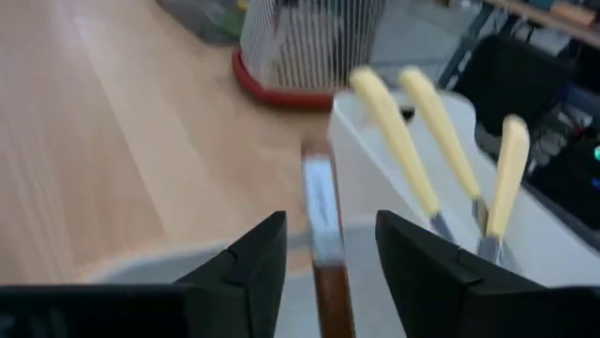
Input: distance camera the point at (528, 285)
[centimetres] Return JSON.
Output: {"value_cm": 5.7}
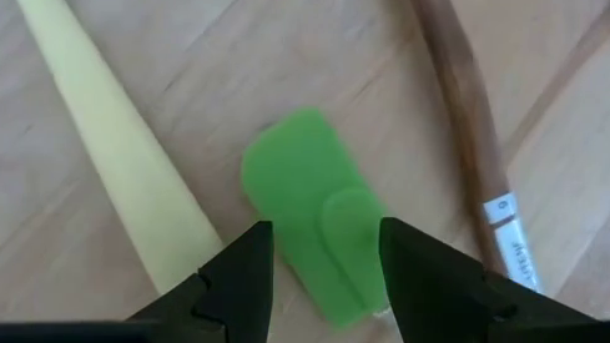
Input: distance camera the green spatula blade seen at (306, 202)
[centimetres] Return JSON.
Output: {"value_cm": 11.7}
